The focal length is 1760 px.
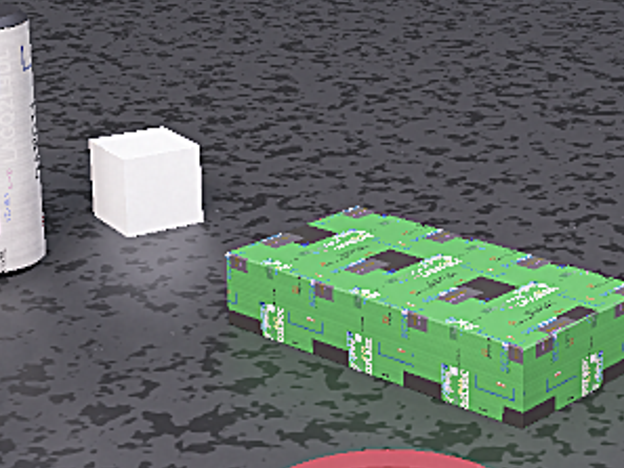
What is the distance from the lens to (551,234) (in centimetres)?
95.5

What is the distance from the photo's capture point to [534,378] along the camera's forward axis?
2.384ft

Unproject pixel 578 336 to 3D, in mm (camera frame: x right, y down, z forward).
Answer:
(113, 44, 744)

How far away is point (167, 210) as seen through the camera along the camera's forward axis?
0.98 metres

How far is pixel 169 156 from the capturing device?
3.174ft

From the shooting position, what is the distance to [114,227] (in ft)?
3.23

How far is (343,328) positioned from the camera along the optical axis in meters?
0.79

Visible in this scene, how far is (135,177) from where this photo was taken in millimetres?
961

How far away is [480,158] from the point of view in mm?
1089

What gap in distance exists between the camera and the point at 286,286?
2.661ft
